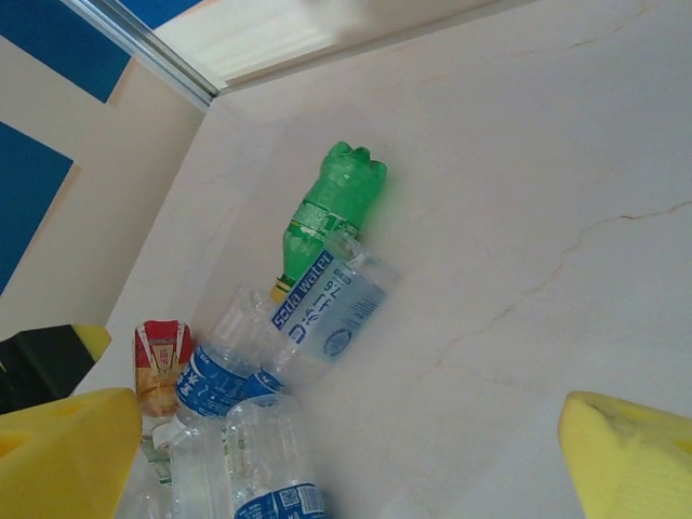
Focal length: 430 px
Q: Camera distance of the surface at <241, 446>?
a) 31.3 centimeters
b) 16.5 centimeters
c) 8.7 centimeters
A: a)
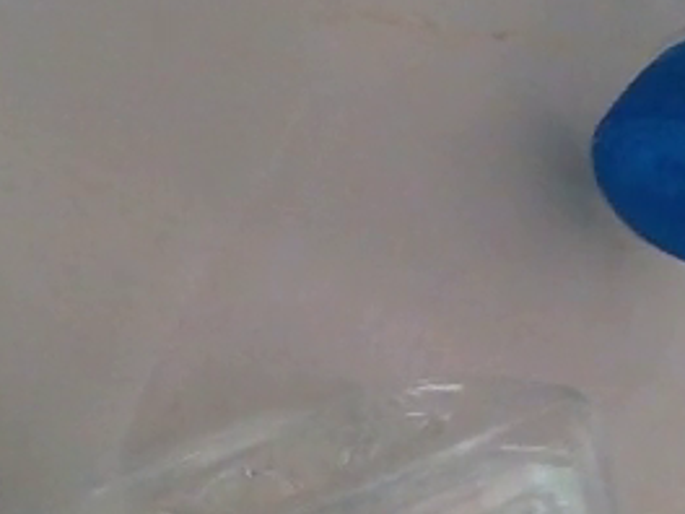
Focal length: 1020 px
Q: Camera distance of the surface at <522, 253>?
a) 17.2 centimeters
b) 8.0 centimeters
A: a)
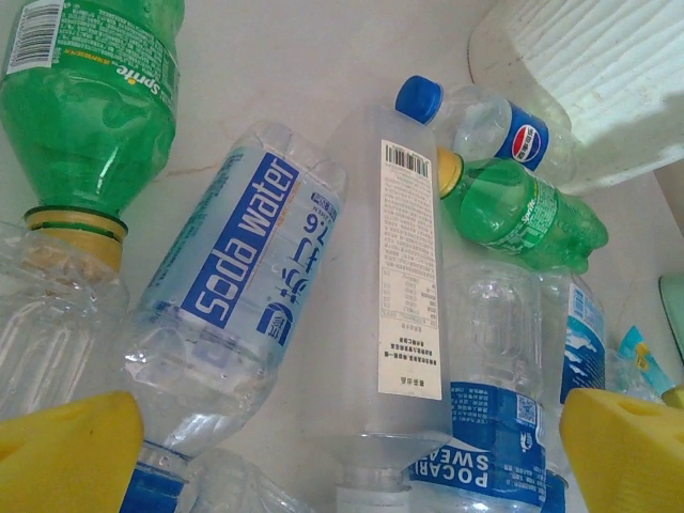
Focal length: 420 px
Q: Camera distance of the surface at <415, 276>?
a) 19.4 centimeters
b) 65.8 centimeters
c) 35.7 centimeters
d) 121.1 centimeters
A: a)
